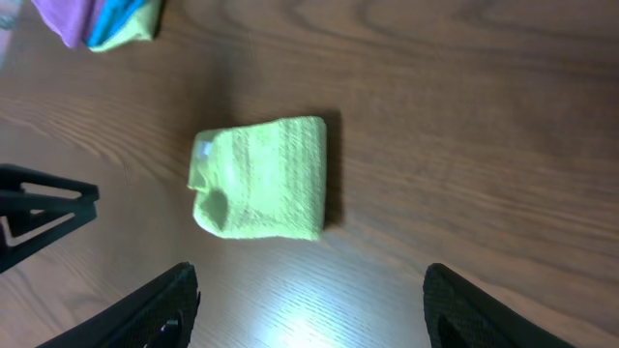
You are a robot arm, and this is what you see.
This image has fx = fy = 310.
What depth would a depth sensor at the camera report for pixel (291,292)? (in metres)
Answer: 0.314
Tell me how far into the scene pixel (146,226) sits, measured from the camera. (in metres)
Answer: 0.413
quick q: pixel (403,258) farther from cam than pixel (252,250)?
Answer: no
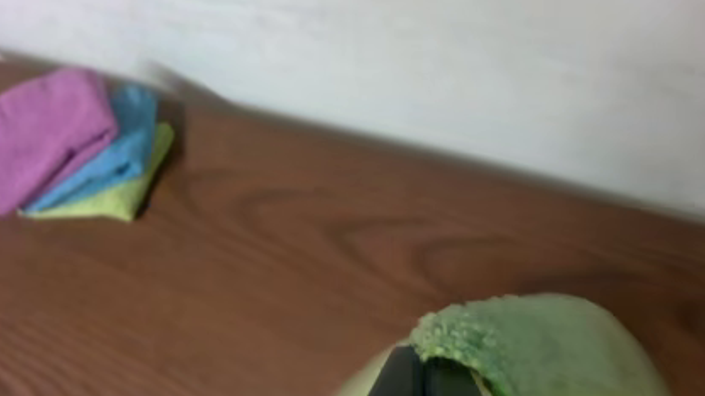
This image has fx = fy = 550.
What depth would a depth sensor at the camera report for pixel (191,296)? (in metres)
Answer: 0.574
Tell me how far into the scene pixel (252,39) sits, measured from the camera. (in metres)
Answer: 0.589
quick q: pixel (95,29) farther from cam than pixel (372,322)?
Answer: yes
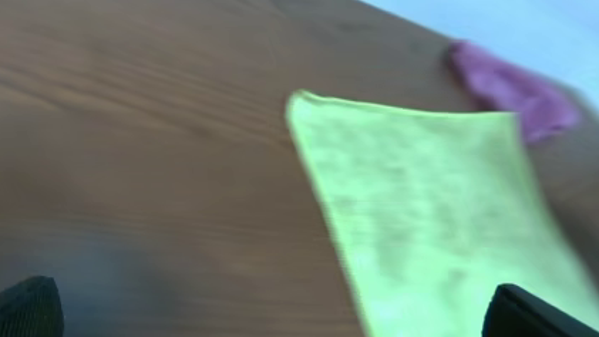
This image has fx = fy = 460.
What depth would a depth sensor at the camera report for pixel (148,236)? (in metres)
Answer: 0.262
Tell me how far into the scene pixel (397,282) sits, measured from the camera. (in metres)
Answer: 0.346
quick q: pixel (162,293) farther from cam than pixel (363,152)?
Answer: no
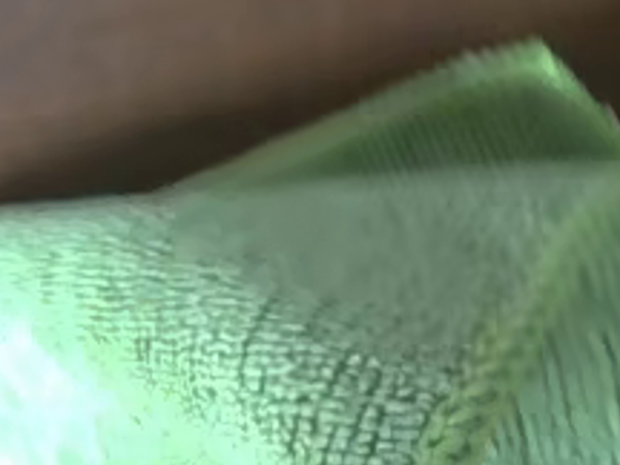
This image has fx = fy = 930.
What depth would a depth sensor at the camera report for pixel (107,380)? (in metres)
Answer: 0.153
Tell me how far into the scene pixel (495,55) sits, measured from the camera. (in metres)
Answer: 0.144
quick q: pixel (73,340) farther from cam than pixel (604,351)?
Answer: yes
